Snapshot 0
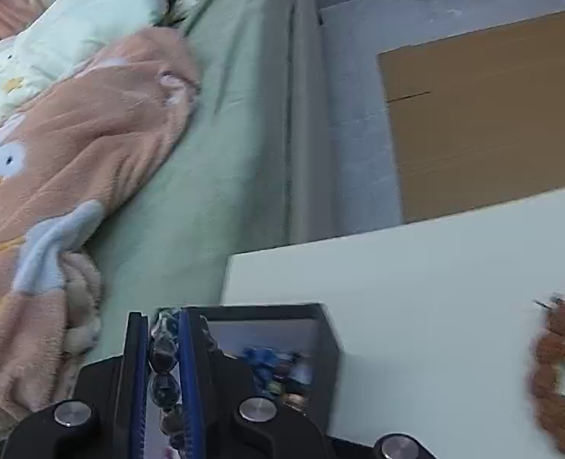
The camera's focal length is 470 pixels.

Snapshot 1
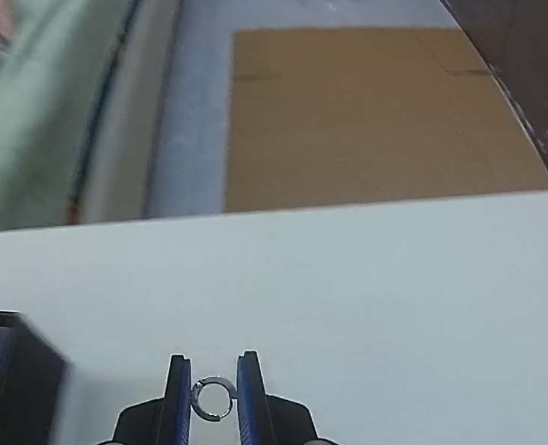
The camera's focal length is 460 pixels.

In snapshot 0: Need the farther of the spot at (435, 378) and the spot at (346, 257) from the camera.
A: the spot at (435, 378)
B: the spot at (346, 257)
B: the spot at (346, 257)
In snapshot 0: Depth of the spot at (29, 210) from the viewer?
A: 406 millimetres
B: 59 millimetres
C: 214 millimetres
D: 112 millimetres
A: 406 millimetres
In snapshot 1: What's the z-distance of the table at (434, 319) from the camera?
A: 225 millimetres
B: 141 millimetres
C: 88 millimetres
A: 225 millimetres
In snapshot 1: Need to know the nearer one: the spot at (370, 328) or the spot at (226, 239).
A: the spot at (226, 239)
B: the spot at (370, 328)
B: the spot at (370, 328)
